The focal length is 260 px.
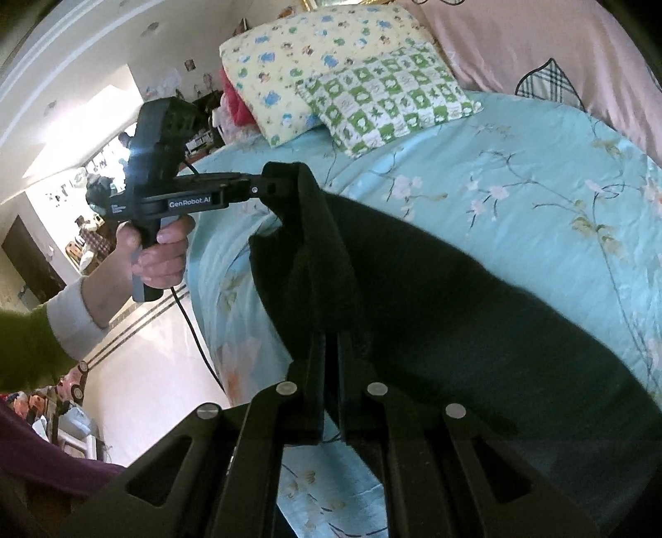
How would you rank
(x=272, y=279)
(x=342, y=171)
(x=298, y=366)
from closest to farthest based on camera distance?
(x=298, y=366) → (x=272, y=279) → (x=342, y=171)

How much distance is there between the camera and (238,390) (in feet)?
0.647

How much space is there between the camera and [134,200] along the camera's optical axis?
0.567ft

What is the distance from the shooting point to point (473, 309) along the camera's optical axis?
14.7 centimetres

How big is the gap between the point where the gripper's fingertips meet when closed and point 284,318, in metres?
0.079

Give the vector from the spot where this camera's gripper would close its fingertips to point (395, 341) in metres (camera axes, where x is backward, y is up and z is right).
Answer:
(-0.024, -0.007, 0.041)

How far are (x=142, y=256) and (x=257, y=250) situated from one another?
0.128 meters

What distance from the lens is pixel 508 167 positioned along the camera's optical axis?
25.9 cm

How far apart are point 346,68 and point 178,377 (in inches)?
68.94

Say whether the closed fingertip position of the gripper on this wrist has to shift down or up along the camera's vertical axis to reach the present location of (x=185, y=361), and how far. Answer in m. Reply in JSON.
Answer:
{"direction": "down", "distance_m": 0.539}

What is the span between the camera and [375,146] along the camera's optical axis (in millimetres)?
424

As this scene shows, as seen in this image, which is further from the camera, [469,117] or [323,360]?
[469,117]

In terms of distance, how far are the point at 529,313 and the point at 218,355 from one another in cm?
27.8

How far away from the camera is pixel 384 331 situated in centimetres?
16.0

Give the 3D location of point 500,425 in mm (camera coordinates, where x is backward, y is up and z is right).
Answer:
(-95, -82, 92)

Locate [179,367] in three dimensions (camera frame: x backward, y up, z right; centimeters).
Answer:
(-137.6, -61.7, -97.7)

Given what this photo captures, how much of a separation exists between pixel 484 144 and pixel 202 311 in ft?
1.603

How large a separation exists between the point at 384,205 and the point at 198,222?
326 mm

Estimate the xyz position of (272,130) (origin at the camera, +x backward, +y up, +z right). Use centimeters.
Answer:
(-47.1, 30.2, -12.0)

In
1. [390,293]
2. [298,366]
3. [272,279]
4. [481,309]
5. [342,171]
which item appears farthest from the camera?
[342,171]

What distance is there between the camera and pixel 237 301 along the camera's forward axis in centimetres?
25.9

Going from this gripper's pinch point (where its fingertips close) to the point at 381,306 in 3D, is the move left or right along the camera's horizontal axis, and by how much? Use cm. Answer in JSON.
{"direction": "right", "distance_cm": 3.5}

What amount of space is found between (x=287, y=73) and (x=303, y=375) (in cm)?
57.0

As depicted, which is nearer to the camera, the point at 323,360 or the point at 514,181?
the point at 323,360

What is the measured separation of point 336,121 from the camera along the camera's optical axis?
427 mm

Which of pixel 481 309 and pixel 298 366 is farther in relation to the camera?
pixel 481 309

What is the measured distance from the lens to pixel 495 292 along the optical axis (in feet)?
0.496
